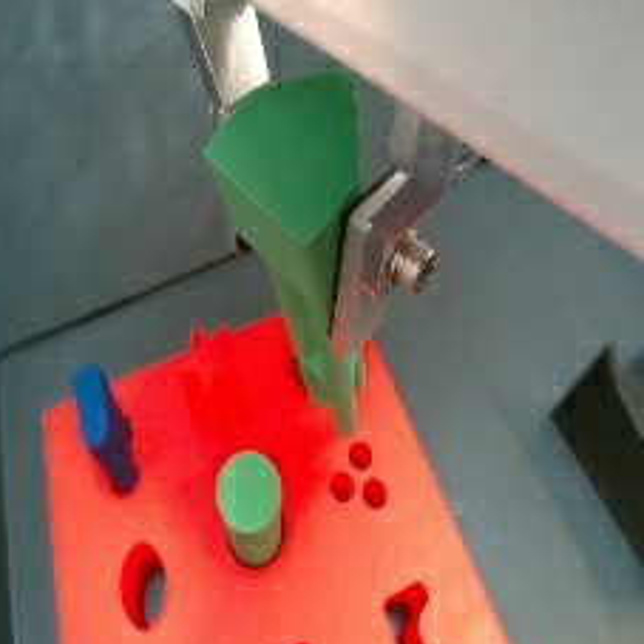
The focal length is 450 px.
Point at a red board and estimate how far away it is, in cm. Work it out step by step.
Pixel: (370, 534)
Opposite edges: (52, 522), (452, 522)
Span in pixels = 452 − 52 = 400 px
True span ≈ 24.4 cm
Distance from the camera = focal length × true span ÷ span in pixels = 450 × 24.4 ÷ 400 = 27.4 cm
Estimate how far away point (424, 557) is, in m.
0.259
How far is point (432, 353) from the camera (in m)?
0.373
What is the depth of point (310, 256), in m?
0.113
